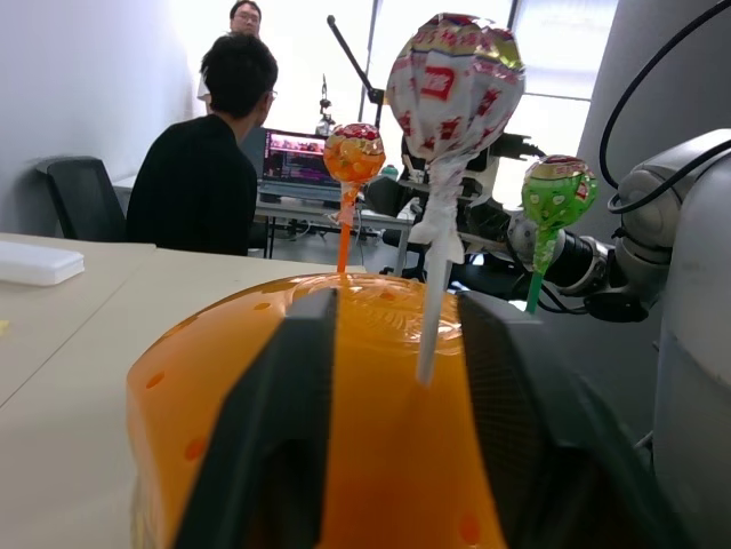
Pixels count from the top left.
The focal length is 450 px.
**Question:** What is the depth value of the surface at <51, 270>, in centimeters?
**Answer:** 59.9 centimeters or so.

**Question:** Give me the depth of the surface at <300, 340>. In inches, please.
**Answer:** Estimated at 3.0 inches.

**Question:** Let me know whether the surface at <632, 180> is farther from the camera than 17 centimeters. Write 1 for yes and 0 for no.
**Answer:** 1

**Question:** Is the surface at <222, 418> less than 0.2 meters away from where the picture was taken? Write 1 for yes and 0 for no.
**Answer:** 1

